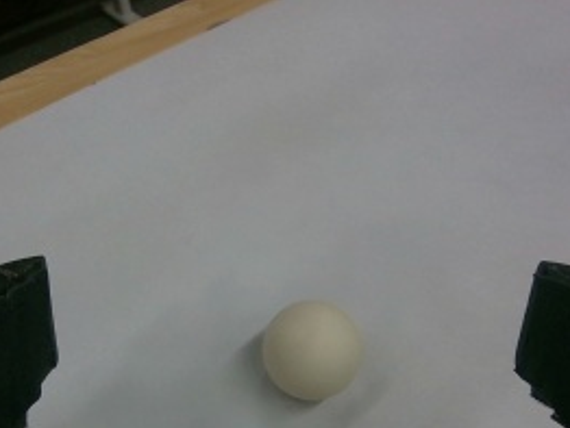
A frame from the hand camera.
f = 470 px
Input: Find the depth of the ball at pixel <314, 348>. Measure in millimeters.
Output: 179 millimeters
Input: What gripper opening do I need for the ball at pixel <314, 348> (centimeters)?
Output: 3.8 centimeters
